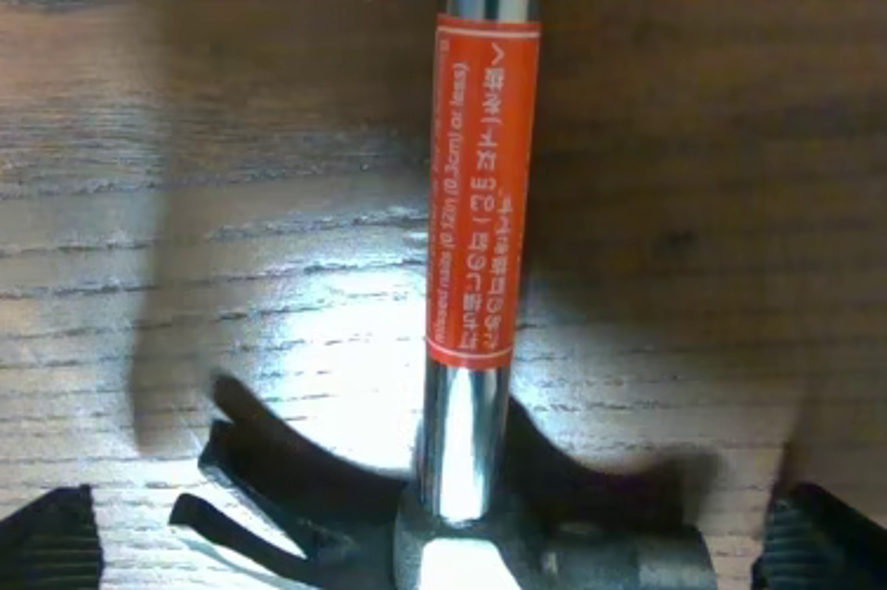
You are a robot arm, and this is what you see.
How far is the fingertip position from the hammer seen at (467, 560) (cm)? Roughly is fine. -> 1cm
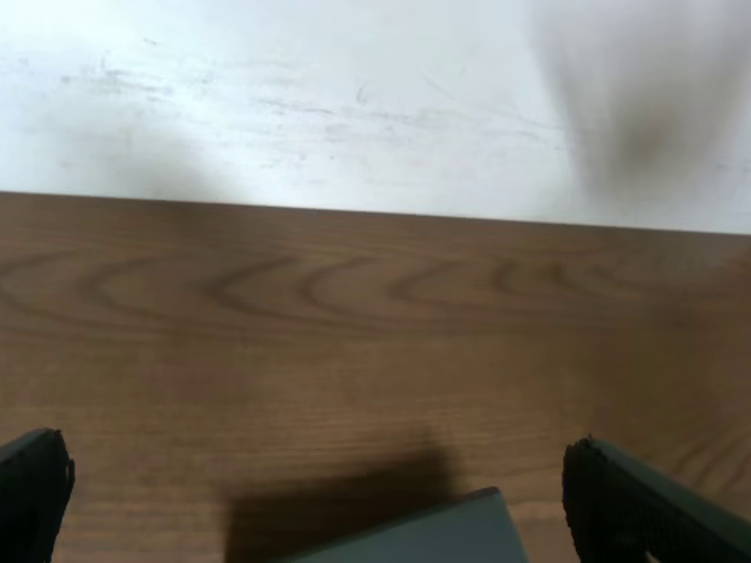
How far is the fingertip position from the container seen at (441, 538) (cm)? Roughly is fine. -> 31cm
